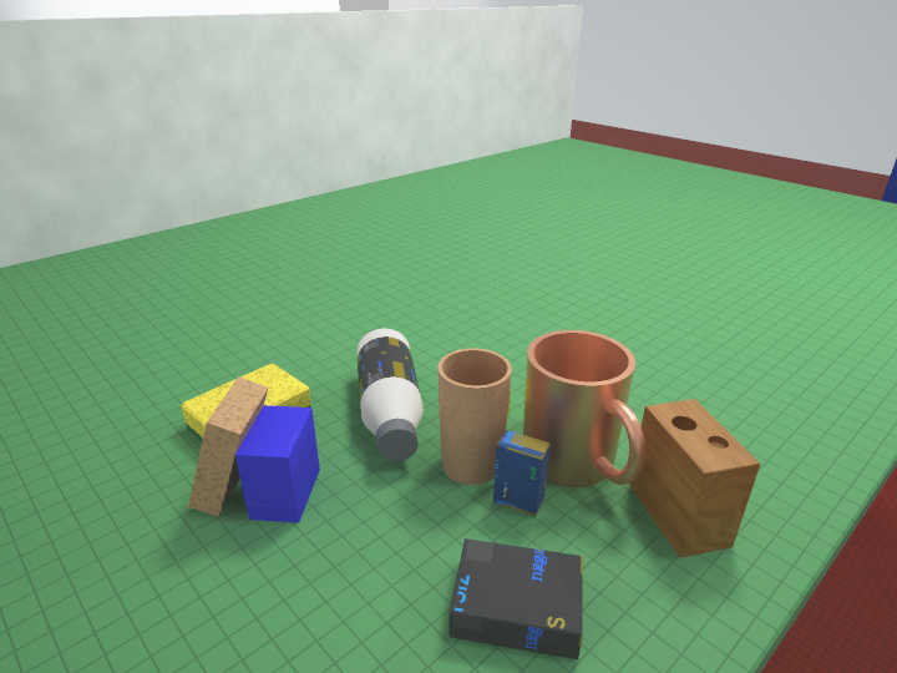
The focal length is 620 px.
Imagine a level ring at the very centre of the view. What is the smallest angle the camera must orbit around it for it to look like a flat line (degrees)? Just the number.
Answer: 30
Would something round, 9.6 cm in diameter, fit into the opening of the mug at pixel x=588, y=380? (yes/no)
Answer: no
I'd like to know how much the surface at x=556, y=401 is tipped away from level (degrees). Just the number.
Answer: 89
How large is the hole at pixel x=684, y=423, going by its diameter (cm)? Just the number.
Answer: 1.6
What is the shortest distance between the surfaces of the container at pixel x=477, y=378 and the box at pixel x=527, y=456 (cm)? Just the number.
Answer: 0.8
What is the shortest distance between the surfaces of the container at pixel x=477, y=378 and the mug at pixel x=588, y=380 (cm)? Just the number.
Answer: 1.3
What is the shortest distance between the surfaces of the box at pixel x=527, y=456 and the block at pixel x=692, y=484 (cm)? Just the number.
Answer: 6.6
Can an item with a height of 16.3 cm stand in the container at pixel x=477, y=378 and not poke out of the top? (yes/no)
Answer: no
